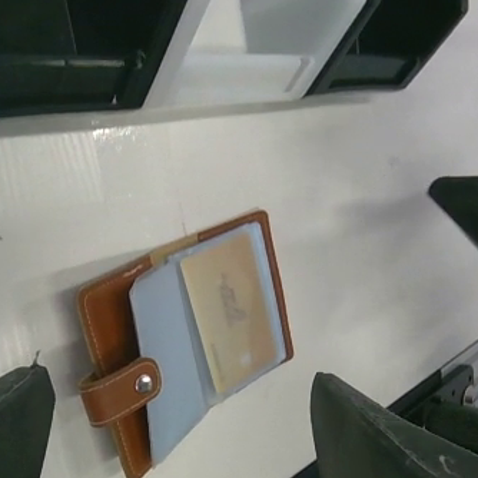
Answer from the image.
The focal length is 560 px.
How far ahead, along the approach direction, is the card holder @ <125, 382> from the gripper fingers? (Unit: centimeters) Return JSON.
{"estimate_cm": 5.6}
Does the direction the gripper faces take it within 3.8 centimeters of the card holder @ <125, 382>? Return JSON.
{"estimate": false}
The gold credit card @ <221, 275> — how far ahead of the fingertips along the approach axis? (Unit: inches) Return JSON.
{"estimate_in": 5.7}
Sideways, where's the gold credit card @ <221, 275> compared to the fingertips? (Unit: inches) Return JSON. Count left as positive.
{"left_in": -0.8}
